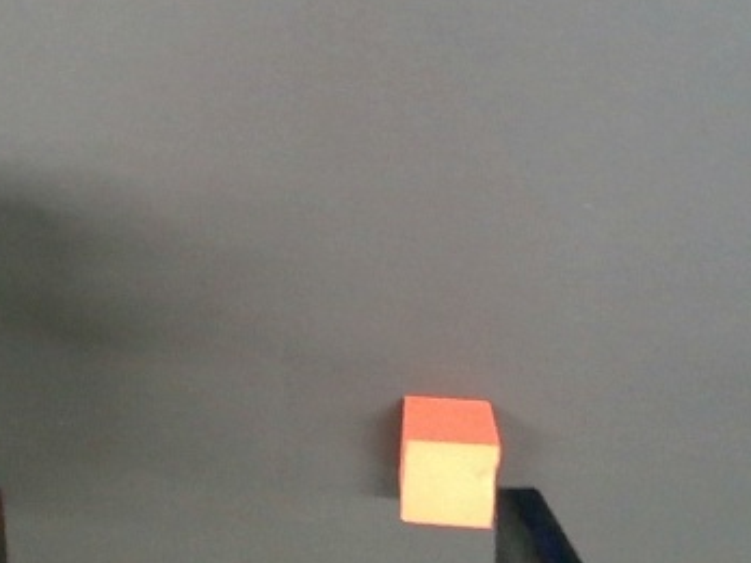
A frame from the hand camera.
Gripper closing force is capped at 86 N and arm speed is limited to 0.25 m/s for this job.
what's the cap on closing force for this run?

The closing force is capped at 86 N.

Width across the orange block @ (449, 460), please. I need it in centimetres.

6.5 cm

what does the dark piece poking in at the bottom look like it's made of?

It looks like black plastic or rubber, though it's hard to be certain from this view.

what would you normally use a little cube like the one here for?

Blocks like this are normally used for stacking, building or pick-and-place practice.

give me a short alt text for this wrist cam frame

A small orange block sits on a plain grey surface, with a dark gripper finger at the bottom edge.

